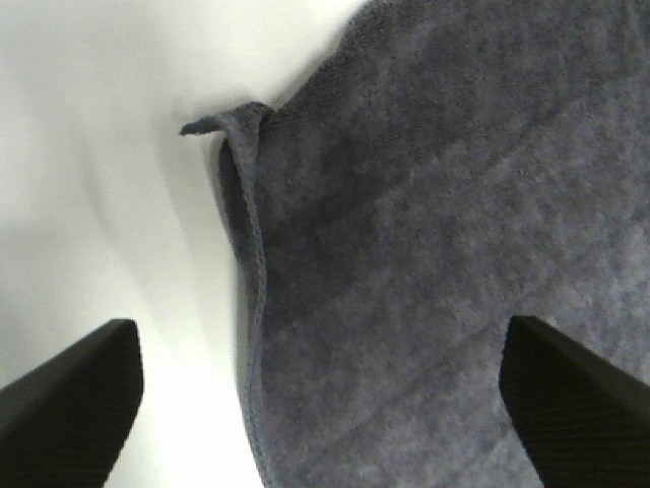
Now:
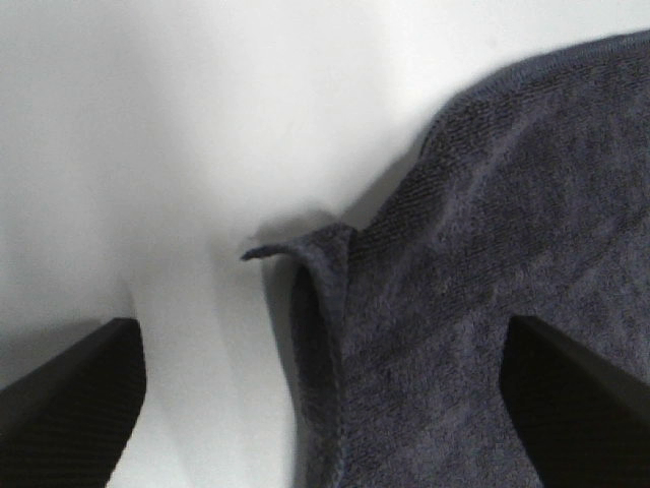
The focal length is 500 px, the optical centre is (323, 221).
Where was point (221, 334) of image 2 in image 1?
[167, 197]
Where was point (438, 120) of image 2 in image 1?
[350, 21]
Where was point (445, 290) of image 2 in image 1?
[365, 171]
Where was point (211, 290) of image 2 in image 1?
[156, 160]
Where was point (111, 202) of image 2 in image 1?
[66, 84]
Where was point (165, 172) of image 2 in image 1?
[109, 60]
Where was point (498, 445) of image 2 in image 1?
[420, 305]
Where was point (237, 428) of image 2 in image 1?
[186, 273]
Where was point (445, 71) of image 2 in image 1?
out of view
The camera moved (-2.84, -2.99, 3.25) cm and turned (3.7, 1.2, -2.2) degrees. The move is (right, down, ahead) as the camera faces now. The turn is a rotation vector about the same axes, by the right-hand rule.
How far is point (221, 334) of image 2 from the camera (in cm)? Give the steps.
In image 1: (167, 197)
Lens distortion: small
With the camera's turn undone = (167, 197) rotated by (-3.7, -1.2, 2.2) degrees = (156, 223)
Parallax in y = 223 - 334 = -111 px
Pixels from centre = 223 - 221 = 2 px
Depth = (focal length * move down - pixels from centre * move ahead) / parallax = (500 * (-2.99) - 2 * 3.25) / (-111) = (-1495 - 6.5) / (-111) = -1501.5 / (-111) = 13.5 cm
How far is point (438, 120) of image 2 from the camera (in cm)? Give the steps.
In image 1: (350, 21)
Lens distortion: small
With the camera's turn undone = (350, 21) rotated by (-3.7, -1.2, 2.2) degrees = (346, 59)
Parallax in x = 346 - 438 = -92 px
Pixels from centre = 346 - 323 = 23 px
Depth = (focal length * move right - pixels from centre * move ahead) / parallax = (500 * (-2.84) - 23 * 3.25) / (-92) = (-1420 - 74.75) / (-92) = -1494.75 / (-92) = 16.2 cm
